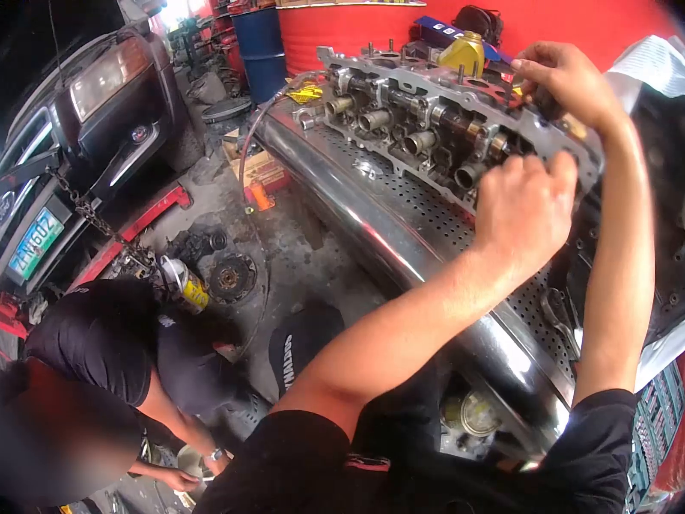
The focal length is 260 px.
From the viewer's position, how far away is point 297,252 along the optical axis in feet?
3.627

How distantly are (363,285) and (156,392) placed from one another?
0.806 meters

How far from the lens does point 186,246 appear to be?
1.110 m

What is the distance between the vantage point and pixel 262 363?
2.874ft

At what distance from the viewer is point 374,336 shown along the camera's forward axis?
244 mm

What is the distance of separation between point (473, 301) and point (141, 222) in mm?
1450

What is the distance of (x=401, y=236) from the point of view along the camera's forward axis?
370mm

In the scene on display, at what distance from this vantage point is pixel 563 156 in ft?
0.479

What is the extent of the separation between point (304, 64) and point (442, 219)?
87.2 centimetres

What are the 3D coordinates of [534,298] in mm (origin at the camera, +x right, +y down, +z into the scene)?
(285, 60, 312)

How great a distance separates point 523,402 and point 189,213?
153.1cm

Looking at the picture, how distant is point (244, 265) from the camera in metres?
1.046

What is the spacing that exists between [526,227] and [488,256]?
0.137 feet

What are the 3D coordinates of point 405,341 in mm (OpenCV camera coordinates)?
(58, 77, 229)

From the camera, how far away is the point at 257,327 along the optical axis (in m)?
0.948

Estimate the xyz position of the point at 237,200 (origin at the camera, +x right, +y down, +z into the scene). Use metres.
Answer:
(-0.555, -0.298, 1.291)

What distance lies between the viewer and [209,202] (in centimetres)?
129.5
